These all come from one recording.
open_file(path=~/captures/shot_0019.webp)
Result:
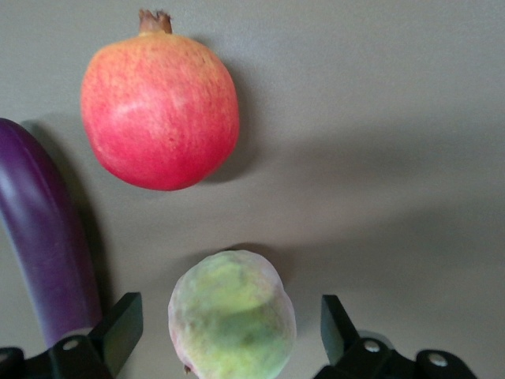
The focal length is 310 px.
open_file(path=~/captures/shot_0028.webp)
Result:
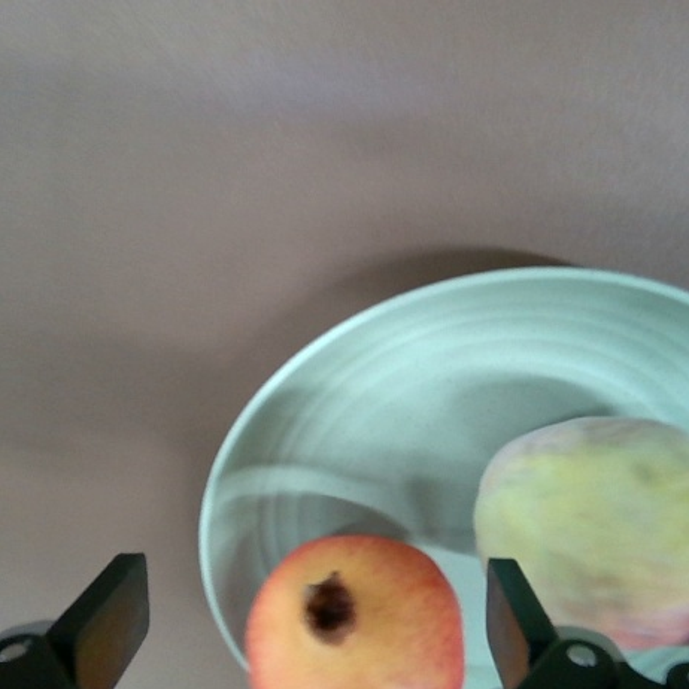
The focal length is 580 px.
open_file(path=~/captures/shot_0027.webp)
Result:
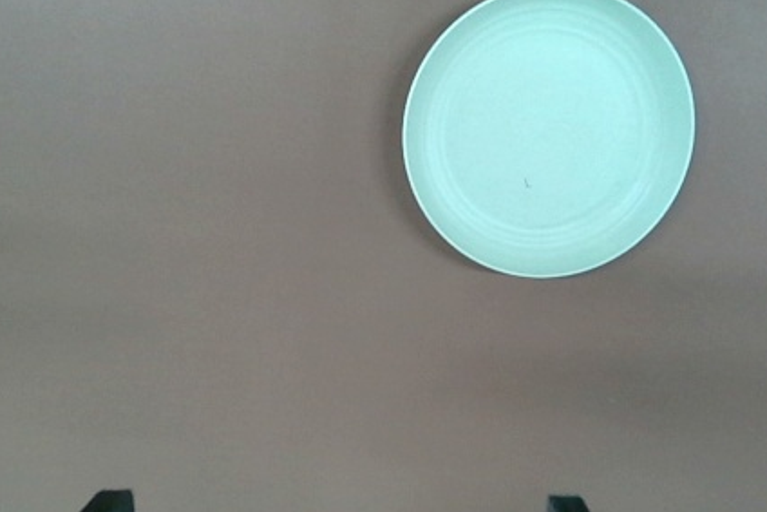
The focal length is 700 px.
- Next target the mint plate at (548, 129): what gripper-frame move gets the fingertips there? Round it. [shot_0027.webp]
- Right 5 inches / up 4 inches / forward 16 inches
